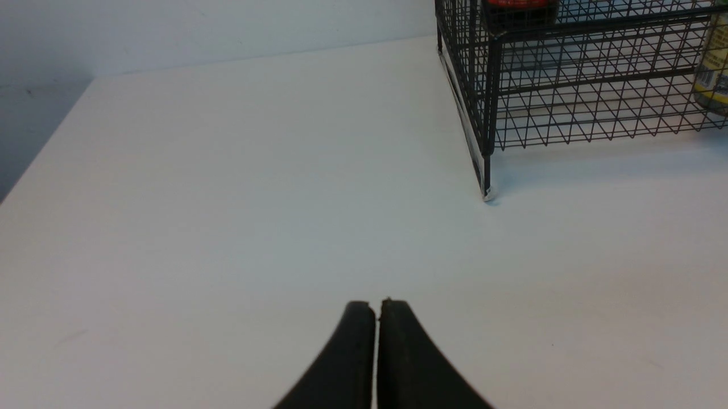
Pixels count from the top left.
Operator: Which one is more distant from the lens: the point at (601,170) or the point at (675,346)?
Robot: The point at (601,170)
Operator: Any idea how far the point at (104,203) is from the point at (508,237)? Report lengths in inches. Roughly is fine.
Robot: 12 in
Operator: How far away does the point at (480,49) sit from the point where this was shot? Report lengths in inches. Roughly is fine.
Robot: 13 in
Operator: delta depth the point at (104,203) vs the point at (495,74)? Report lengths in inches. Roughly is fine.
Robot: 4 in
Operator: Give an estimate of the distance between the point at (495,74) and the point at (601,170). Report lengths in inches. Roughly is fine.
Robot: 5 in
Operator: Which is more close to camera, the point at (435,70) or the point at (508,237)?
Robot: The point at (508,237)
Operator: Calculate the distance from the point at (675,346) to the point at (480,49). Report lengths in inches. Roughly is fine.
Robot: 8 in
